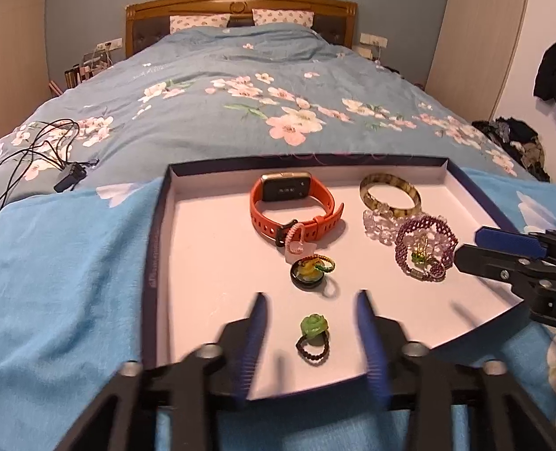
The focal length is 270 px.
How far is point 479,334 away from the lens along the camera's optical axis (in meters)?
0.142

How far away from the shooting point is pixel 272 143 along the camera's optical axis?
431 millimetres

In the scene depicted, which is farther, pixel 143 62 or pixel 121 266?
pixel 143 62

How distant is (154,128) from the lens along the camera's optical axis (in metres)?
0.433

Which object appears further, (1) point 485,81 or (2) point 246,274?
(1) point 485,81

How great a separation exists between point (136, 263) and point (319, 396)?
0.479 feet

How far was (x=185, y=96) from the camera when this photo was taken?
1.720 ft

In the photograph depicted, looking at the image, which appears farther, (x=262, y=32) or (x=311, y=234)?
(x=262, y=32)

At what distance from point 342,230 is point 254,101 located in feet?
1.335

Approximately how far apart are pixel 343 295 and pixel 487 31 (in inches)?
92.46

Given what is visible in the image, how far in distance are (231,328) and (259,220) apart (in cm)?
11.0

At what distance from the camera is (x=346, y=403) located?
0.388ft

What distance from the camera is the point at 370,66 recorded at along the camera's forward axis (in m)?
1.218

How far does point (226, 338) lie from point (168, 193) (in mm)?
153

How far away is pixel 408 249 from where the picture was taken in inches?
7.75

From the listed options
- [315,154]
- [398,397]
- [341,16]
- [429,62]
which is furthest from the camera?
[429,62]

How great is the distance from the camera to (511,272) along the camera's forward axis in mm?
105

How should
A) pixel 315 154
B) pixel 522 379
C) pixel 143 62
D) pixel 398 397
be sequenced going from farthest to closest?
pixel 143 62, pixel 315 154, pixel 522 379, pixel 398 397

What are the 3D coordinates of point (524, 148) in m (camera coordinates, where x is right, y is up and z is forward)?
(1.385, 0.457, 1.042)

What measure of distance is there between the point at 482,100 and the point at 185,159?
2.133 metres

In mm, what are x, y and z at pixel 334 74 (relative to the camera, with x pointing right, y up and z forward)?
(218, 633, 1000)

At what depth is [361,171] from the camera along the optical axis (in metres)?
0.255

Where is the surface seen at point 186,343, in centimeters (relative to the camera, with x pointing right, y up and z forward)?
(-5.4, -6.6, 14.0)
